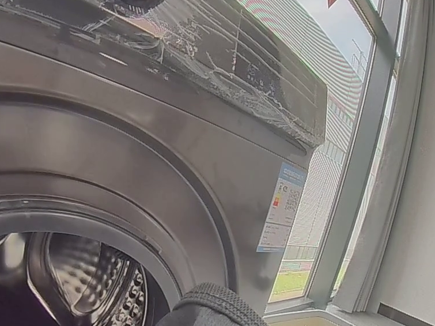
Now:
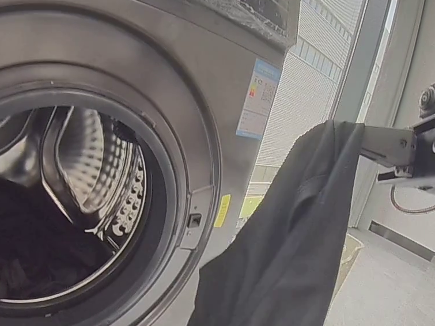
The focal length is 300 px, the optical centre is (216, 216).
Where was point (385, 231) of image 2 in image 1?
[393, 312]
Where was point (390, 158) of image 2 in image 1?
moved
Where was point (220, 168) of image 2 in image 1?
[237, 290]
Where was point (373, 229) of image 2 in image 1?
[381, 312]
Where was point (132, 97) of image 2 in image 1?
[133, 215]
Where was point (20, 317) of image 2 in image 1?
out of view
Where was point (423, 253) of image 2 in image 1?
out of view
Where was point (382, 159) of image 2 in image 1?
moved
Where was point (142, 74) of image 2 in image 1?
[147, 187]
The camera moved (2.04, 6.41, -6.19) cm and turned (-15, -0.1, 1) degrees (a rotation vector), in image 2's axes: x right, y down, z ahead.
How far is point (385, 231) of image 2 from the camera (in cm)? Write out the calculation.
In image 1: (393, 312)
Lens distortion: too large to triangulate
Depth by eye ≈ 219.4 cm
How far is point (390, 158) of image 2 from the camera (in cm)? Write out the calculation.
In image 1: it moved, so can't triangulate
Depth by eye ≈ 22.8 cm
